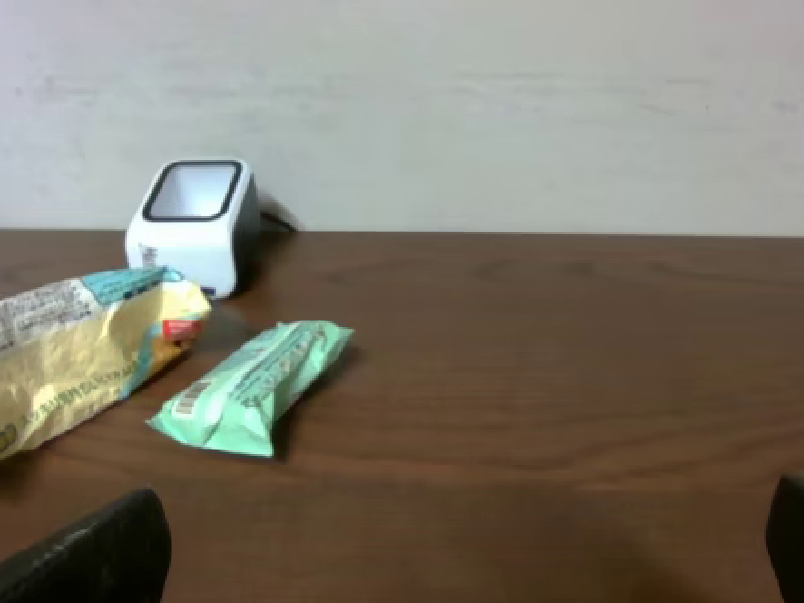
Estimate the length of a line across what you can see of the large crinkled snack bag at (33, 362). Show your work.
Actual span ≈ 8.1 cm
Endpoints: (1, 302), (68, 428)
Span in the image = √((68 − 1)² + (428 − 302)²) = 143 px
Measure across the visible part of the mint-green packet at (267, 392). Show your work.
Actual span ≈ 12.7 cm
Endpoints: (195, 446), (351, 331)
Span in the image = √((351 − 195)² + (446 − 331)²) = 194 px
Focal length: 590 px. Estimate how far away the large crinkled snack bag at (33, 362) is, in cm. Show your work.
Distance from the camera = focal length × actual span ÷ span in the image = 590 × 8.1 ÷ 143 = 33.4 cm
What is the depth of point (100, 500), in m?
0.310
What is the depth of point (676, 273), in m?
0.528
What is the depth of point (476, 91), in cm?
53.6
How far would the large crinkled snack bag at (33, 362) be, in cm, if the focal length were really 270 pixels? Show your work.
Distance from the camera = focal length × actual span ÷ span in the image = 270 × 8.1 ÷ 143 = 15.3 cm
